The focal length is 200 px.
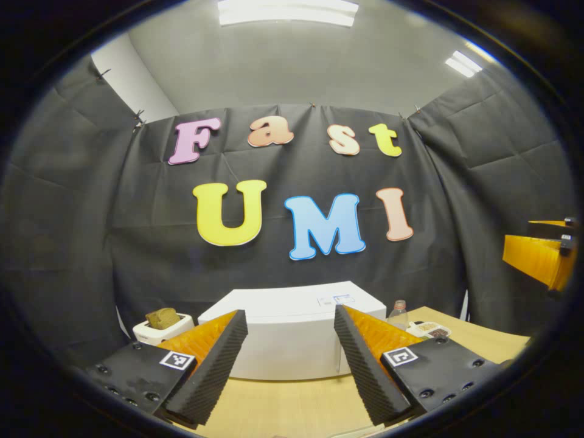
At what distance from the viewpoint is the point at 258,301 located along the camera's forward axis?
0.494 metres

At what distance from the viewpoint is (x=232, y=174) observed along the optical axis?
95.1cm

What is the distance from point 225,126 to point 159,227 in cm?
77.2

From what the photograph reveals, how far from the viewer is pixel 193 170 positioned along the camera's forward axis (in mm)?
921

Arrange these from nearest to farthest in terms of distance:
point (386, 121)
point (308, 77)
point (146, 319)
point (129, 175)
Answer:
point (146, 319)
point (129, 175)
point (386, 121)
point (308, 77)

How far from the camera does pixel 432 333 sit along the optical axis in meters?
0.444

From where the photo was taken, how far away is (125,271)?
2.262ft

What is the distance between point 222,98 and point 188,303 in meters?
2.854

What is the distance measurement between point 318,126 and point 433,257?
110.2cm

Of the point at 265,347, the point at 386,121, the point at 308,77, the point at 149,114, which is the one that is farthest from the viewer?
the point at 308,77

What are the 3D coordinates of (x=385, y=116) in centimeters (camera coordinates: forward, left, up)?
(115.7, -71.3, 88.3)

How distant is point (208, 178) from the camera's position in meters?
0.923

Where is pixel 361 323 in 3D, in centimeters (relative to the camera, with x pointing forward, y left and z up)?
(10.5, -4.6, -7.8)

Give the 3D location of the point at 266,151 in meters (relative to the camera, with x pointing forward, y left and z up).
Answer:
(1.009, 0.141, 0.422)

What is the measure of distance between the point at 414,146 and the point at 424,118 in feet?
1.030

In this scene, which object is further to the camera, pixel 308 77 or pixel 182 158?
pixel 308 77

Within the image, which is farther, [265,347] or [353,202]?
[353,202]

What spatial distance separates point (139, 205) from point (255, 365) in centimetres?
98.8

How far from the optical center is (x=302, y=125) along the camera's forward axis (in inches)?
42.07

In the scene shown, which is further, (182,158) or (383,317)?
(182,158)

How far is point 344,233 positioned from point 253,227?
0.436 metres

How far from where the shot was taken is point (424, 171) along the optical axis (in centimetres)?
102.4

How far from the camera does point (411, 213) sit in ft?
3.160
